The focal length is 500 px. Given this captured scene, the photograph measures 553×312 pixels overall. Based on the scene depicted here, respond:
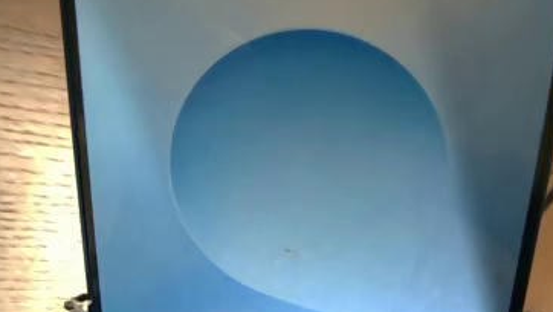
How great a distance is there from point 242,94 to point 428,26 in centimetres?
2.8

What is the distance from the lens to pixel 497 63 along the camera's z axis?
0.233 feet

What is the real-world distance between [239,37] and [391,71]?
0.074 ft

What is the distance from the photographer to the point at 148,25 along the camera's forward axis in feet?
0.233

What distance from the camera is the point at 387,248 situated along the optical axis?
81 mm

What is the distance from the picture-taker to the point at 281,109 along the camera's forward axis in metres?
0.074

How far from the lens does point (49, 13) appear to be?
131 millimetres

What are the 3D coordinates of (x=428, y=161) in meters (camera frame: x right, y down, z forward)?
(0.024, 0.001, 0.076)

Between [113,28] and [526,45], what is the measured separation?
0.059 m

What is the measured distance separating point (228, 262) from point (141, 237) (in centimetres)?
1.5

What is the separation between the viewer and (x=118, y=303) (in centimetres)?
8.6

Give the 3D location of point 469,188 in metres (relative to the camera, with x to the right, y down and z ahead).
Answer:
(0.031, 0.005, 0.077)

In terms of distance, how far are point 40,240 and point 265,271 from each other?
111mm

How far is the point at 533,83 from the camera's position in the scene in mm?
72

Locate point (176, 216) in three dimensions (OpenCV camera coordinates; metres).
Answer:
(-0.016, 0.010, 0.080)

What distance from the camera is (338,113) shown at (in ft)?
0.242

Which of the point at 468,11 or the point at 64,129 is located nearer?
the point at 468,11

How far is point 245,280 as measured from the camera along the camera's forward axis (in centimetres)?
8.3

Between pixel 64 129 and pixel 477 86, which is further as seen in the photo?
pixel 64 129

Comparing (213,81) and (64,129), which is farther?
(64,129)

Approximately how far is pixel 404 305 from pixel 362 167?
26mm
